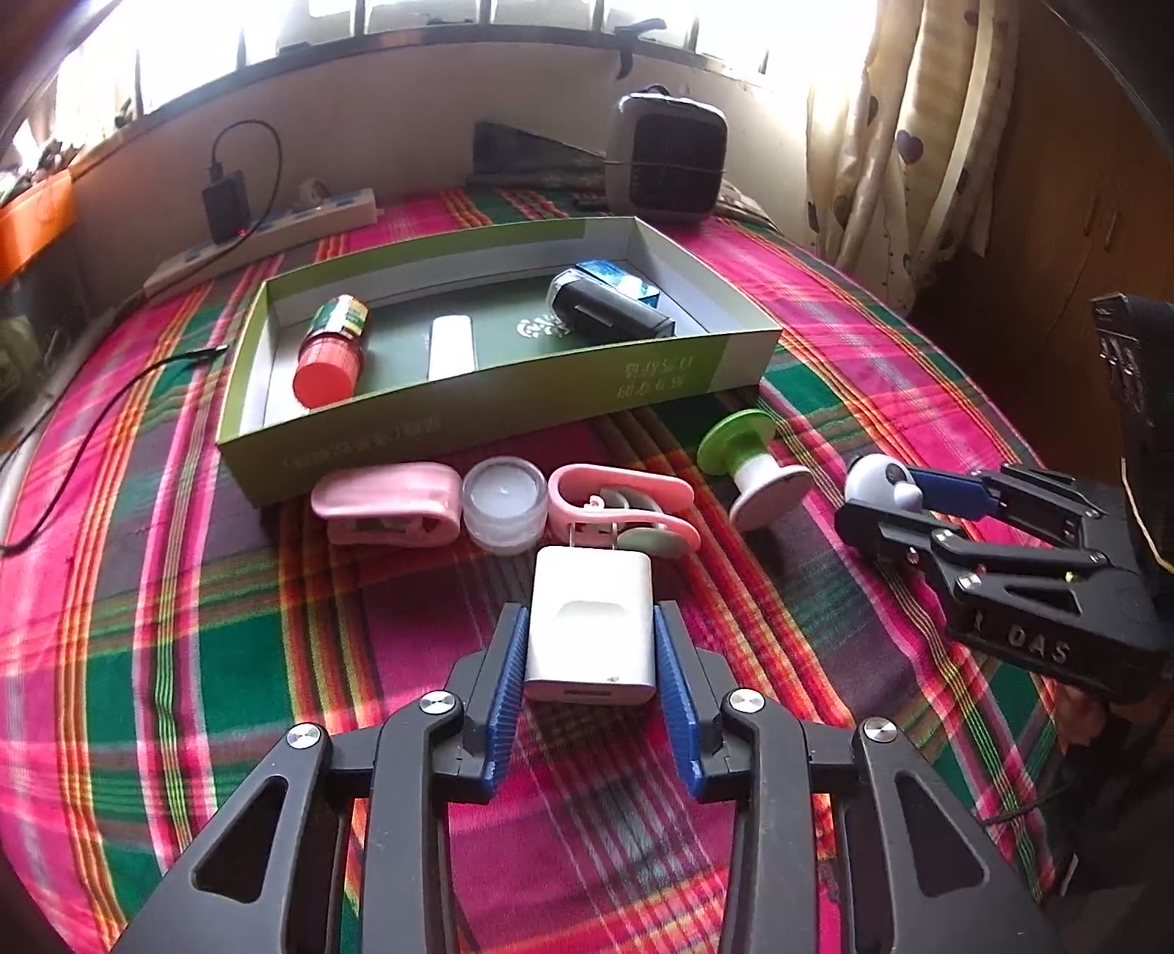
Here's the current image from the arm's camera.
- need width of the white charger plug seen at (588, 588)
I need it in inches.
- roughly 1.3 in
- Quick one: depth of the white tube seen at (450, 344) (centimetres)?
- It's about 19.0 cm away.
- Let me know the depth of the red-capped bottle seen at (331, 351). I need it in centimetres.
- 15.2 cm from the camera.
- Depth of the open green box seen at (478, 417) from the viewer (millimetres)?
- The depth is 156 mm.
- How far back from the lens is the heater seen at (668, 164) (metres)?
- That's 0.321 m.
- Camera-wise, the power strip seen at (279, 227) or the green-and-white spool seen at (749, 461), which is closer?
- Should be the green-and-white spool.
